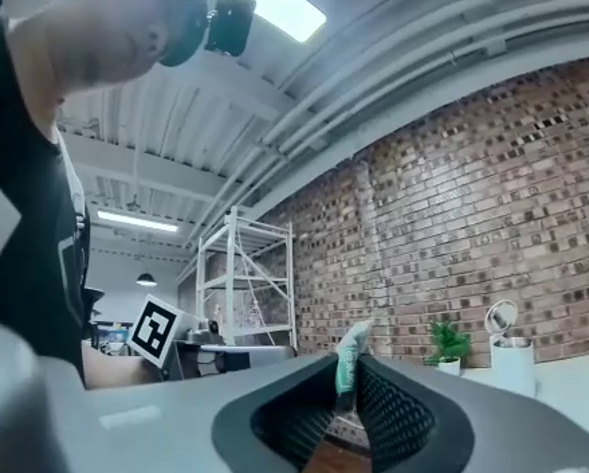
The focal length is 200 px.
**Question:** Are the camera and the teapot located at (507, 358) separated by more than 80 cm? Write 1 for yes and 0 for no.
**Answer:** 0

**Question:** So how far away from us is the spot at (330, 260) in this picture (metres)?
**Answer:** Somewhere near 1.583 m.

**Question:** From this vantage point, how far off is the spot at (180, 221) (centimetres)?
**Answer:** Depth: 457.6 cm.

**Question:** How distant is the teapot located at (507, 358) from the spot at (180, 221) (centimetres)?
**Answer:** It's about 538.2 cm.

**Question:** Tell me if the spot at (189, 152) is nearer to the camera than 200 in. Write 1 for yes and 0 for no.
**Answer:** 1

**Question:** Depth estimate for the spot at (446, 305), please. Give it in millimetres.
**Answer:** About 809 mm from the camera.

